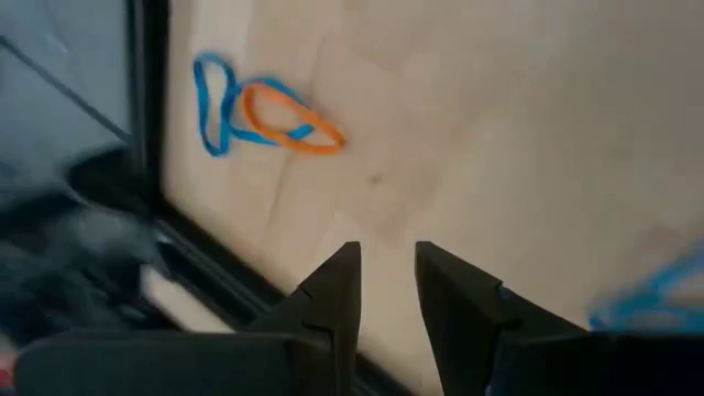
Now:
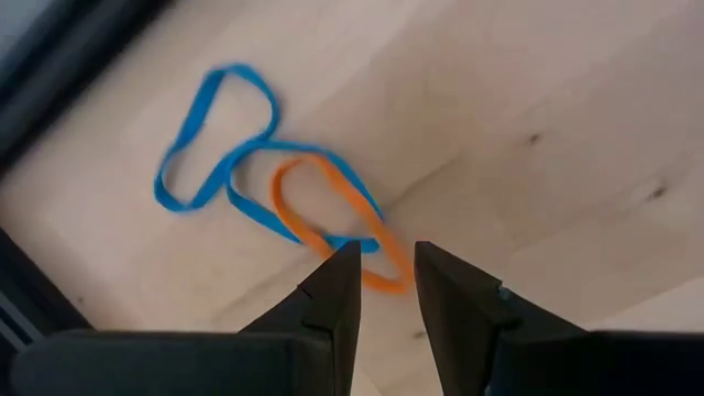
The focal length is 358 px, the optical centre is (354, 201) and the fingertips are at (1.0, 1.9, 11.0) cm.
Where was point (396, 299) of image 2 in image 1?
[329, 158]
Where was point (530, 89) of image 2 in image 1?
out of view
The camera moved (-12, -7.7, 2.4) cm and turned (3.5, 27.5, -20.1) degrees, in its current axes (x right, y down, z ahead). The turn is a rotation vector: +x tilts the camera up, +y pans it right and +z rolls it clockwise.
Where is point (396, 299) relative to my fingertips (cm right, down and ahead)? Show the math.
In image 1: (329, 158)
Lens distortion: small
Without the rotation = (329, 158) rotated by (-3.5, -27.5, 20.1) degrees = (156, 135)
Shift in x = 156 − 396 = -240 px
Pixels from centre = 156 − 354 = -198 px
Depth = (focal length × move right − pixels from centre × move ahead) ÷ shift = (358 × (-12) − (-198) × 2.4) ÷ (-240) = (-4296 − (-475.2)) ÷ (-240) = -3820.8 ÷ (-240) = 15.9 cm
Right of the camera = (x − centre x) × depth ÷ focal length = (396 − 354) × 15.9 ÷ 358 = 1.9 cm
Down from the camera = (y − centre y) × depth ÷ focal length = (299 − 201) × 15.9 ÷ 358 = 4.4 cm
From the fingertips = (right, down, depth) − fingertips = (1.9, 4.4, 15.9) − (1.0, 1.9, 11.0) = (0.9, 2.5, 4.9) cm
Is that point where the fingertips would close? no
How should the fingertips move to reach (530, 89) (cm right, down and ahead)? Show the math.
In image 1: out of view, so can't triangulate
Depth by eye ≈ 12.5 cm
Right of the camera = (x − centre x) × depth ÷ focal length = (530 − 354) × 12.5 ÷ 358 = 6.1 cm
Down from the camera = (y − centre y) × depth ÷ focal length = (89 − 201) × 12.5 ÷ 358 = -3.9 cm
From the fingertips = (right, down, depth) − fingertips = (6.1, -3.9, 12.5) − (1.0, 1.9, 11.0) = (5.1, -5.8, 1.5) cm
Is that point where the fingertips would close? no
